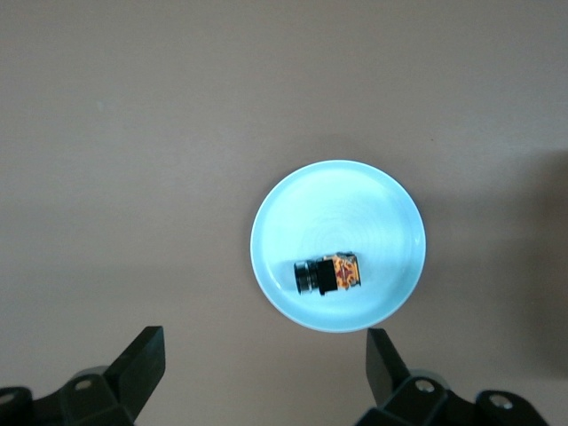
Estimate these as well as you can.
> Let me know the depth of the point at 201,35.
37.1 centimeters
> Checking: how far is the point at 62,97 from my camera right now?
38.5 centimeters
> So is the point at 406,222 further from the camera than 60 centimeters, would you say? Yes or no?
no
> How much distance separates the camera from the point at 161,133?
38.4 centimeters
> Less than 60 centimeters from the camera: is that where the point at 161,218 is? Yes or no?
yes
